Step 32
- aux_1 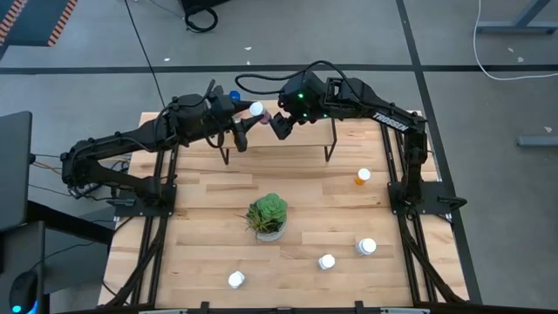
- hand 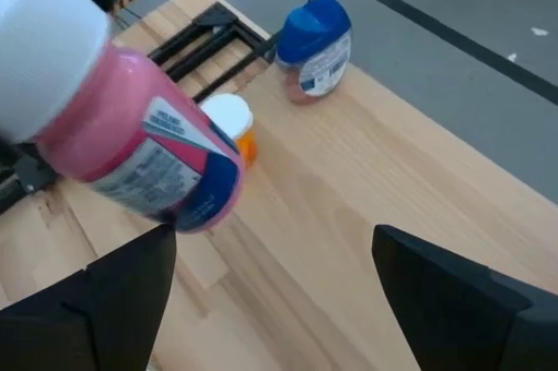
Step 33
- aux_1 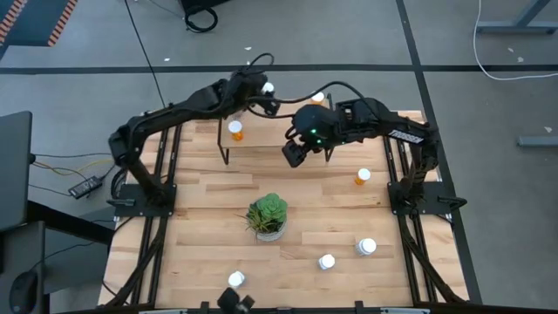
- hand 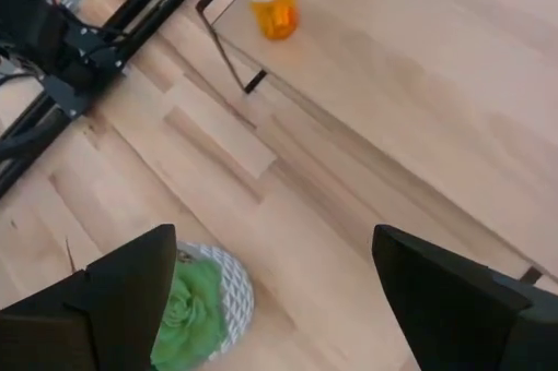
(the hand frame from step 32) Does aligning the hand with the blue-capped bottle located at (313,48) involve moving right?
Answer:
Yes
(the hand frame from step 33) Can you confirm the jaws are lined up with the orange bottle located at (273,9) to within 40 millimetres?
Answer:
No
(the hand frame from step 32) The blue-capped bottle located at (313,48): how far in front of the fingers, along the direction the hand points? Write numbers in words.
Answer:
Two hundred nineteen millimetres
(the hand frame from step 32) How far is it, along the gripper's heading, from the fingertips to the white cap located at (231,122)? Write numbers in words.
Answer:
One hundred ninety-one millimetres
